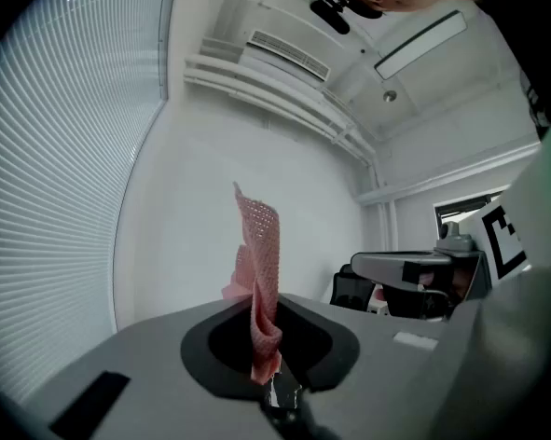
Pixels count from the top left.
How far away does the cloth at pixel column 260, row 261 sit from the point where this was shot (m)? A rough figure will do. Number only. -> 0.08
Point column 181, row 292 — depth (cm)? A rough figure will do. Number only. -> 91
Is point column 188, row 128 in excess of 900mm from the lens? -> Yes.
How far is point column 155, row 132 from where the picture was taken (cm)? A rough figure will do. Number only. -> 83
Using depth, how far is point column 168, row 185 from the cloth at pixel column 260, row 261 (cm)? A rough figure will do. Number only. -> 134
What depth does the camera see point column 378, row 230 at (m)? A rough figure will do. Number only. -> 2.18
